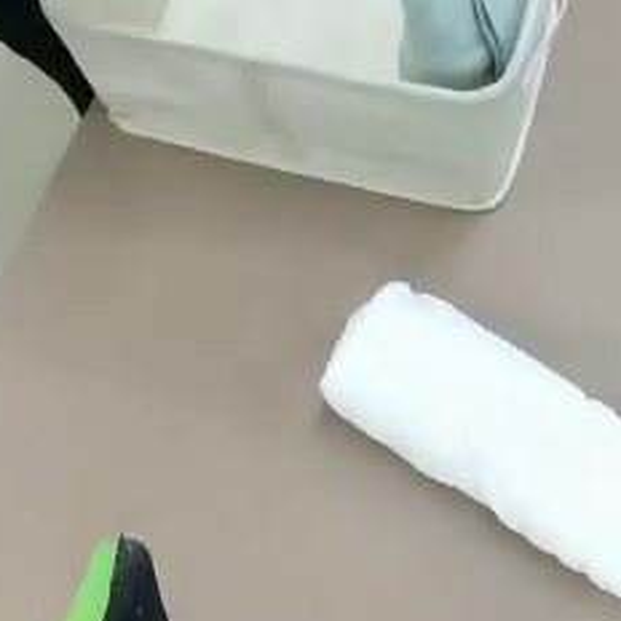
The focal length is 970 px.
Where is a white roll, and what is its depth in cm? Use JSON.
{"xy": [488, 421], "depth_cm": 49.3}
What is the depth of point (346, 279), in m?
0.605
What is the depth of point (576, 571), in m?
0.482
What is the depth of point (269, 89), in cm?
53.5
